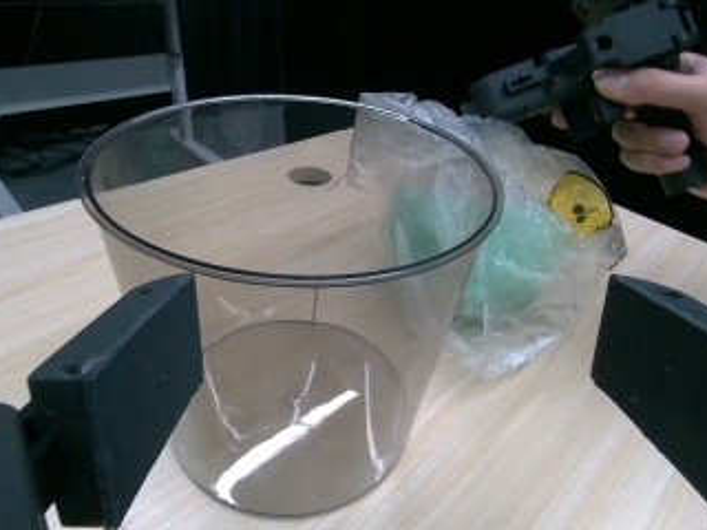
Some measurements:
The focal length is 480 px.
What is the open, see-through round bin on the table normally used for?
Holding trash
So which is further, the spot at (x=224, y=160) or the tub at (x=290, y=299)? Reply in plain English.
The spot at (x=224, y=160) is deeper.
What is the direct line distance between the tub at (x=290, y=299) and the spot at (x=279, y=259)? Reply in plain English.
Roughly 14 centimeters in a straight line.
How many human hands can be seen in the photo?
One
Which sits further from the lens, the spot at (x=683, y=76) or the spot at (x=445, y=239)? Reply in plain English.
The spot at (x=683, y=76) sits farther back.
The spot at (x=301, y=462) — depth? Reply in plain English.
21 centimeters or so.
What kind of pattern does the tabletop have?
Light wood grain
